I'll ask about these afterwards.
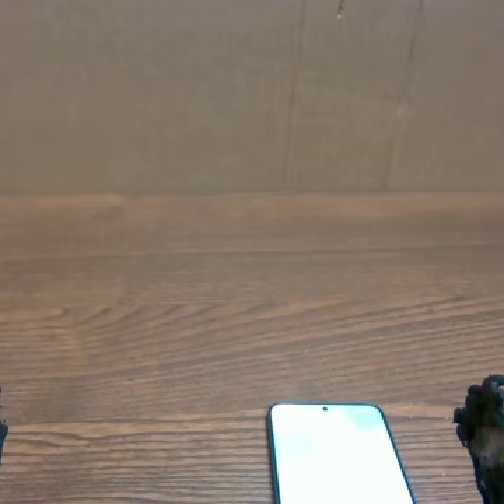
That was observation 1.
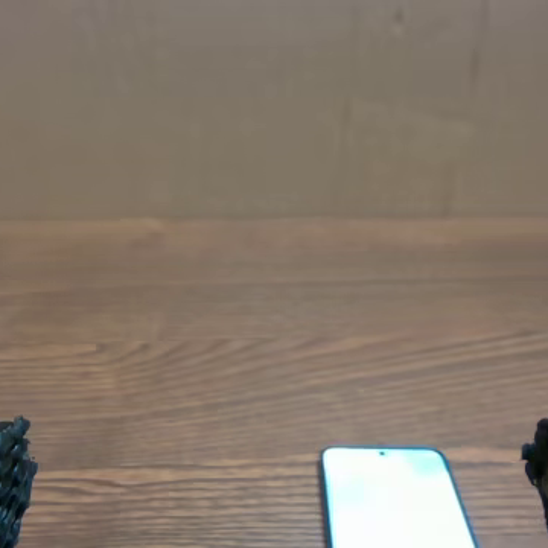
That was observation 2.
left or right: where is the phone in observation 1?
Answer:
Right
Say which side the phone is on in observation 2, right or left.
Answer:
Right
